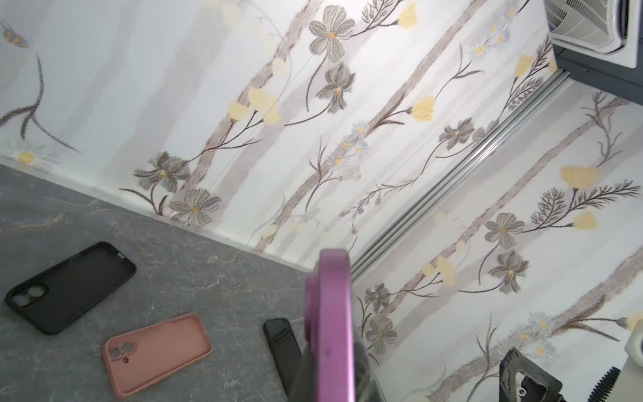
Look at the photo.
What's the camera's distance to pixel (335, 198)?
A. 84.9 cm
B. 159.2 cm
A
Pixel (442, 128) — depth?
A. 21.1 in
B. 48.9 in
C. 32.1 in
C
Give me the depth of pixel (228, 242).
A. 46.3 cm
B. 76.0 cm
B
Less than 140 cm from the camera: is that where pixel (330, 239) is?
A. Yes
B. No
A
